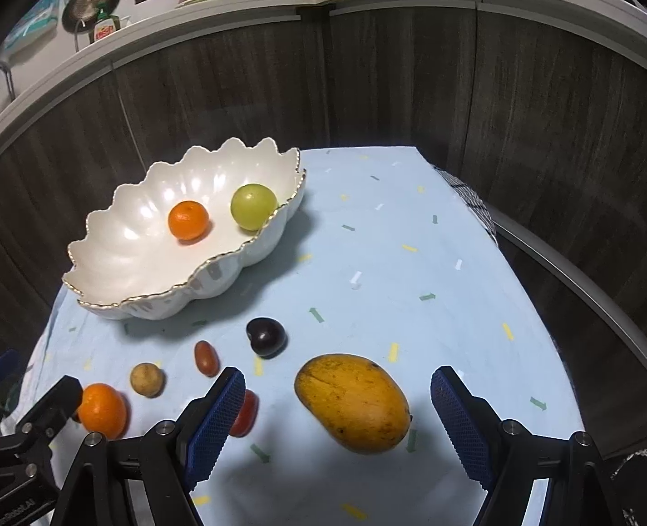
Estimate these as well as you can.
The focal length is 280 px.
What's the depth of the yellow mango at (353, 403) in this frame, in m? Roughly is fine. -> 0.13 m
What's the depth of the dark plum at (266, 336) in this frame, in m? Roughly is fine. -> 0.18 m
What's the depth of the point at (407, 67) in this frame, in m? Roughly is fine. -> 0.38 m
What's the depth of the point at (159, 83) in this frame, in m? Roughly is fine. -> 0.38 m
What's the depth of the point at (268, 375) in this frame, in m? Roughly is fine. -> 0.18 m
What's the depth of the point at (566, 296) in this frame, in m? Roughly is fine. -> 0.30 m
